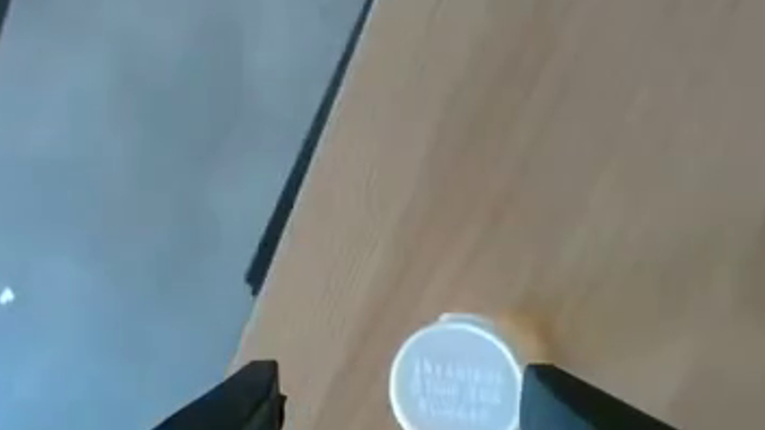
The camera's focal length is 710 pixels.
left/right distance from the fingertips to the white cap located at (459,394)
(in inches)
right 0.4 in
Checking: how far is the white cap located at (459,394) from my camera right now?
(A) 17.3 in
(B) 5.1 in
(C) 9.4 in
(D) 31.7 in
B
